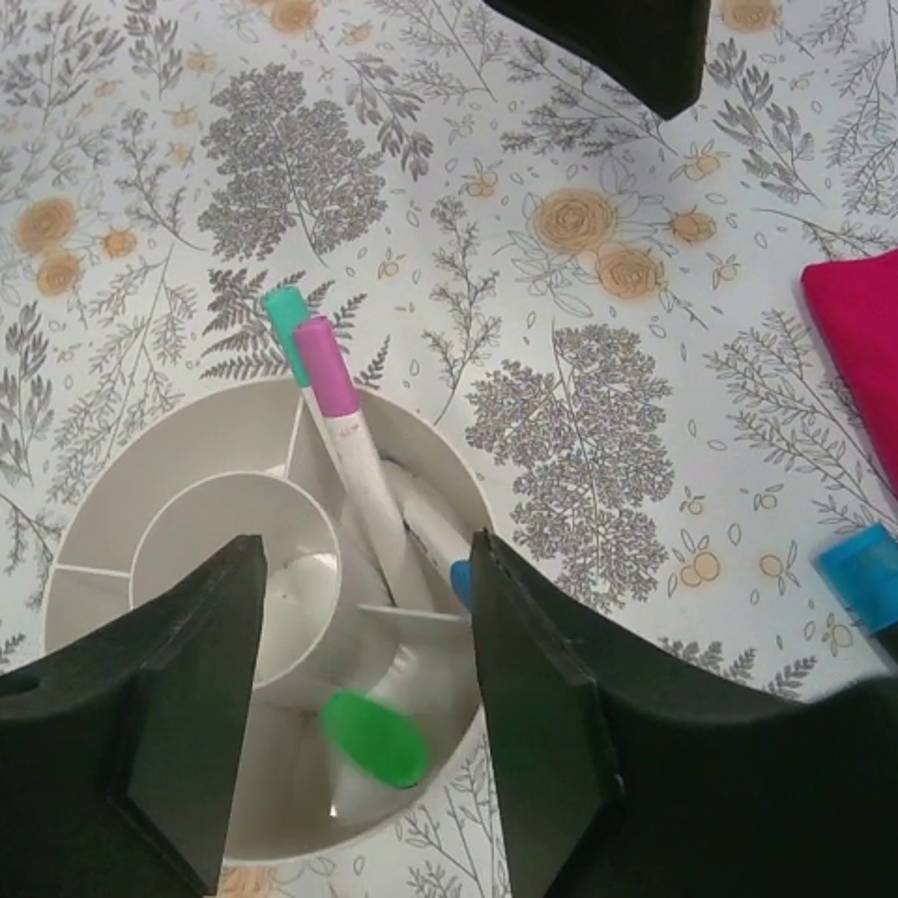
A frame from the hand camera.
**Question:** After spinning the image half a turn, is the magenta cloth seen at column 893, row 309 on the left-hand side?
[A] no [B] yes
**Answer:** [B]

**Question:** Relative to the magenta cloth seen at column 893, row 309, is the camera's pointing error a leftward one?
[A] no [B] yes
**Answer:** [B]

